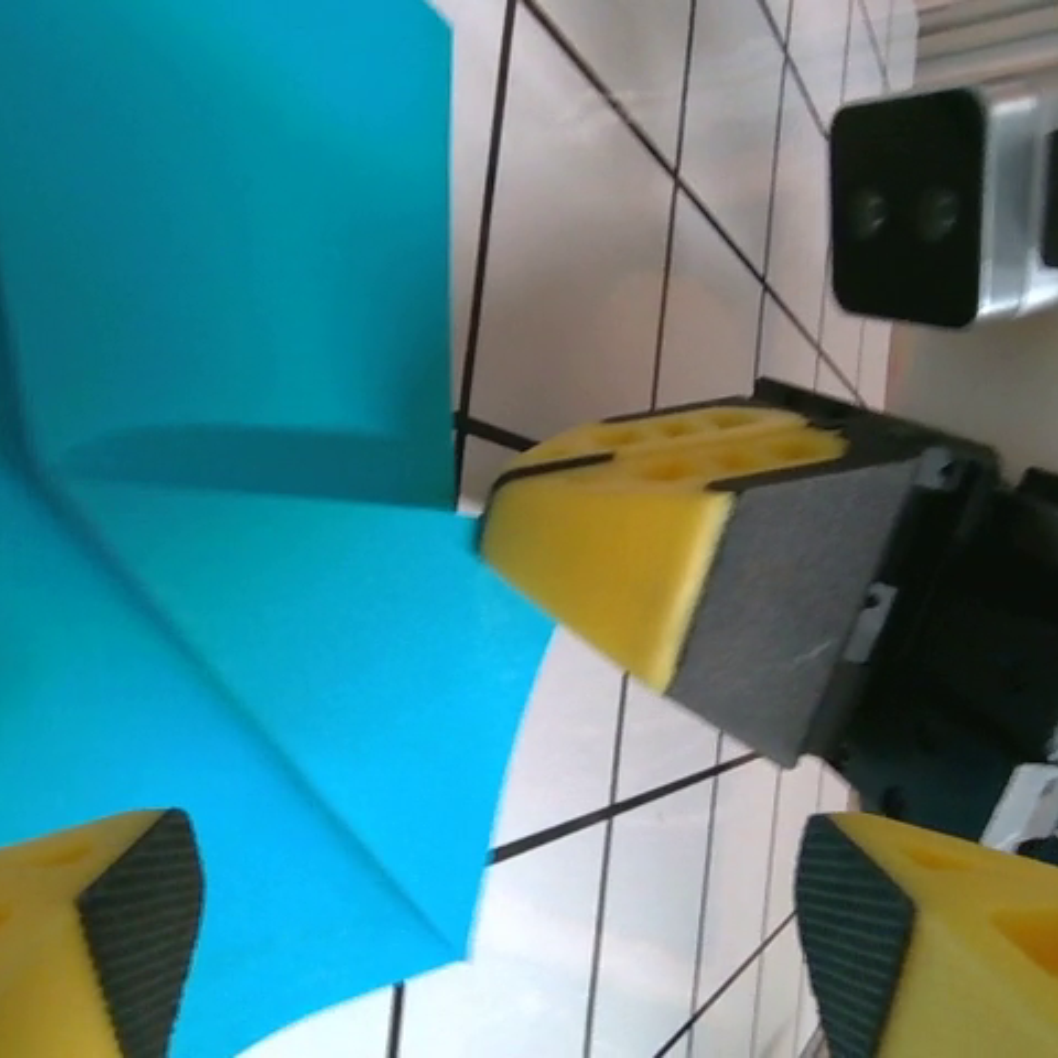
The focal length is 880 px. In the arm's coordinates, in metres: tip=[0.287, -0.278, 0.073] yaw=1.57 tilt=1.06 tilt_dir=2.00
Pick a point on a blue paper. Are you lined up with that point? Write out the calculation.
Blue paper: pixel (232, 616)
Going straight down, the gripper lands at: (133, 748)
Gap right in the image ≈ 0.019 m
Gap up in the image ≈ 0.017 m
Image right, in the arm's axes = (cos(yaw), sin(yaw)) = (cos(1.57), sin(1.57)) = (0.001, 1.000)
Image up, in the arm's axes = (-sin(yaw), cos(yaw)) = (-1.000, 0.001)
Move = gap right × image right + gap up × image up = 0.019 × (0.001, 1.000) + 0.017 × (-1.000, 0.001) = (-0.017, 0.019) m
Target = tip + move = (0.287, -0.278) + (-0.017, 0.019) = (0.270, -0.259) m
Distance to move = √((-0.017)² + 0.019²) = 0.025 m
Lined up (within 0.02 m)? 0.025 ≥ 0.02, so no
